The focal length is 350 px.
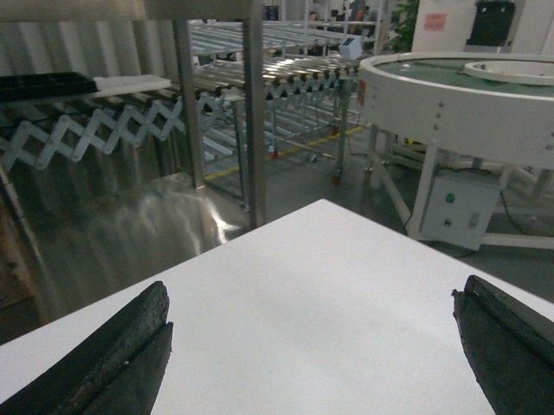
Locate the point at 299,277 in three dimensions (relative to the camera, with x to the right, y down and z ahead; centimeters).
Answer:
(2.2, 9.2, 51.2)

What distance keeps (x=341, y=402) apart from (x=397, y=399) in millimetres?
57

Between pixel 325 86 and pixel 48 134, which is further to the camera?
pixel 325 86

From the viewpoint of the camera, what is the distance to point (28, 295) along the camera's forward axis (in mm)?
823

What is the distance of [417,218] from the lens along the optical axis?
5.408 ft

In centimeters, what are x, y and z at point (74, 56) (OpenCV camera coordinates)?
(-91.4, -69.6, 152.1)

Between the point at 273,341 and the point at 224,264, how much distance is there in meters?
0.166

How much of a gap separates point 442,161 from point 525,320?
173.0 cm

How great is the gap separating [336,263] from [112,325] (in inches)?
18.90

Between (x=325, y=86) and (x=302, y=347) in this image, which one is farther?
(x=325, y=86)

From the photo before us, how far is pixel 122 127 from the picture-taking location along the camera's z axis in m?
1.259

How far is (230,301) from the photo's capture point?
47.0cm

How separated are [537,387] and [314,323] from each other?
376 millimetres

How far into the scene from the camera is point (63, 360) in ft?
0.240

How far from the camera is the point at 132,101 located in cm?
130.5

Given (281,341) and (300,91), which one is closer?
(281,341)

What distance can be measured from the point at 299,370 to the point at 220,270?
20.6 cm

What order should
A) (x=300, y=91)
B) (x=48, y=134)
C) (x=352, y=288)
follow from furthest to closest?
(x=300, y=91) → (x=48, y=134) → (x=352, y=288)

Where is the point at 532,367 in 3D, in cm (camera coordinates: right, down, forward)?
(5.3, 3.3, 7.5)

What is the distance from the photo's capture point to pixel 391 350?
0.400m

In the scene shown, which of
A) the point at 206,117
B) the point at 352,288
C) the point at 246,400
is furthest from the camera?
the point at 206,117

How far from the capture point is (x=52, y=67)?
1.490 meters

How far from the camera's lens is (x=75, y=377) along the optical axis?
2.57 inches
